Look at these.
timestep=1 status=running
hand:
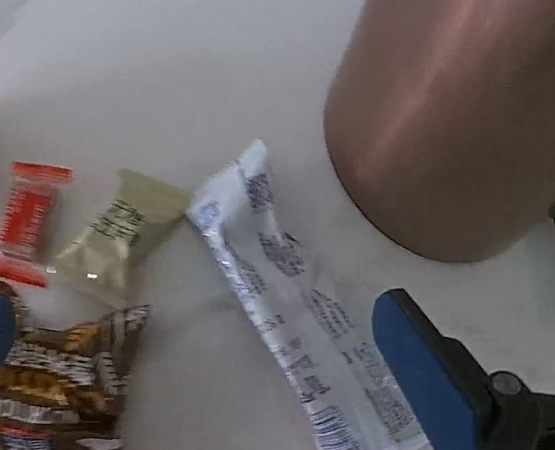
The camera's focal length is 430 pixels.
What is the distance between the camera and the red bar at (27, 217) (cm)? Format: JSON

{"value_cm": 17.2}

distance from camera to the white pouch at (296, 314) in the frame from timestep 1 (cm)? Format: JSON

{"value_cm": 16.7}

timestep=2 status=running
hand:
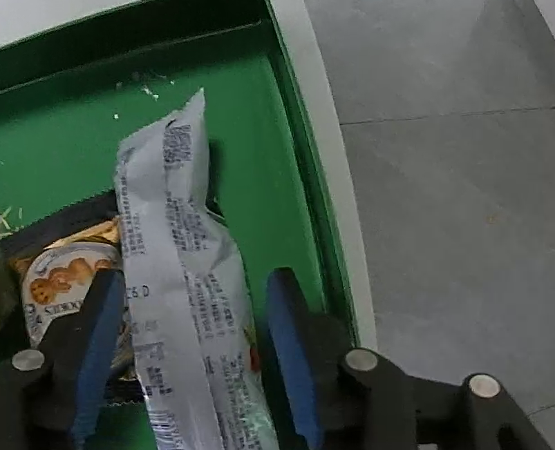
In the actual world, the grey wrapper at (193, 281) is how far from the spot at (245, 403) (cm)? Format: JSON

{"value_cm": 4.5}

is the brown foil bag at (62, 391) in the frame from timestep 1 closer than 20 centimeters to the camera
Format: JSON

{"value": true}

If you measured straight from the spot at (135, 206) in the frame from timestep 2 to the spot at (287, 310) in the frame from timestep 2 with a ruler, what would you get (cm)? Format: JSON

{"value_cm": 7.5}

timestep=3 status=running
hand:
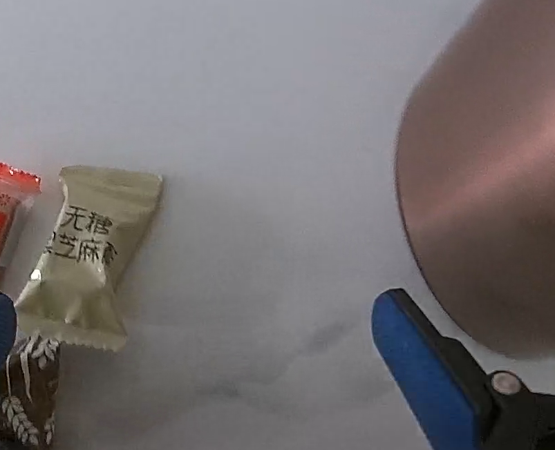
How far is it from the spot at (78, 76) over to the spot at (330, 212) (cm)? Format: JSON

{"value_cm": 11.7}

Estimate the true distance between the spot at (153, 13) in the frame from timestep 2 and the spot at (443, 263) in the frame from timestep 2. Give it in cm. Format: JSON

{"value_cm": 88.3}

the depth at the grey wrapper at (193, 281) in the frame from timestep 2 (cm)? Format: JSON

{"value_cm": 13.9}

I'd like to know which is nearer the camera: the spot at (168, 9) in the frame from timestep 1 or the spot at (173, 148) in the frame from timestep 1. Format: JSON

{"value": "spot at (173, 148) in the frame from timestep 1"}

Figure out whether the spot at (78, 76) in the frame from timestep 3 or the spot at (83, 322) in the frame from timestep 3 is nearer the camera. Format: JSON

{"value": "spot at (83, 322) in the frame from timestep 3"}

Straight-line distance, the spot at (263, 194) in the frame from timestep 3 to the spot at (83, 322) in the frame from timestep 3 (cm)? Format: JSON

{"value_cm": 7.7}

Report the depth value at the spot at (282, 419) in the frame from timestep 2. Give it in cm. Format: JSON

{"value_cm": 14.9}

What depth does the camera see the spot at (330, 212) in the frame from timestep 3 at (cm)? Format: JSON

{"value_cm": 15.7}

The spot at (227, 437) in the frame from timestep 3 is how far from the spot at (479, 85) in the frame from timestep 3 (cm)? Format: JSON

{"value_cm": 13.8}

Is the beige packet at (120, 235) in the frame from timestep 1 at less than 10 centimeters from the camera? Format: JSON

{"value": false}

